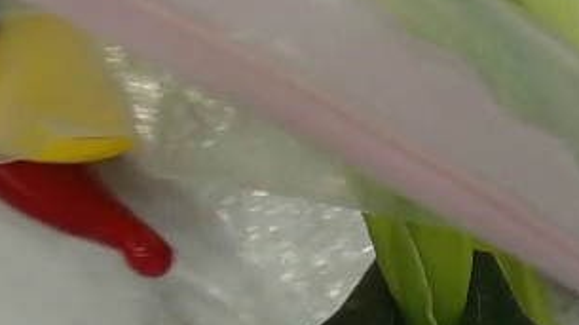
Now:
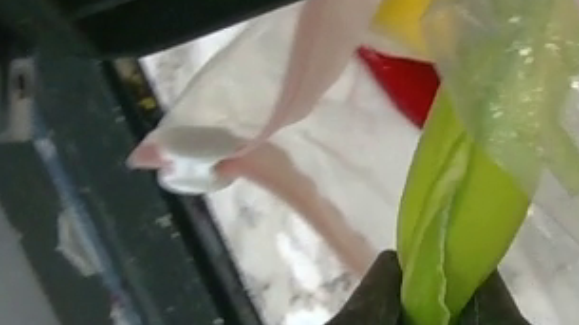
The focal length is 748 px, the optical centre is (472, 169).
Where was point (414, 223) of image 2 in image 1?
moved
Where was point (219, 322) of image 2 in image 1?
out of view
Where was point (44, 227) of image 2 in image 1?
out of view
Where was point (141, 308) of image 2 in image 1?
out of view
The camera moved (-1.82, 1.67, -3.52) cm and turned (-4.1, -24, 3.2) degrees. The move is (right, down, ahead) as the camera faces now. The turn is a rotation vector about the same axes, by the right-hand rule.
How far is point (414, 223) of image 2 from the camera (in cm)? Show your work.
In image 1: it moved, so can't triangulate
Depth by eye ≈ 12.2 cm
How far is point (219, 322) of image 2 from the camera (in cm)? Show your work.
In image 1: out of view, so can't triangulate
Depth by eye ≈ 33.8 cm
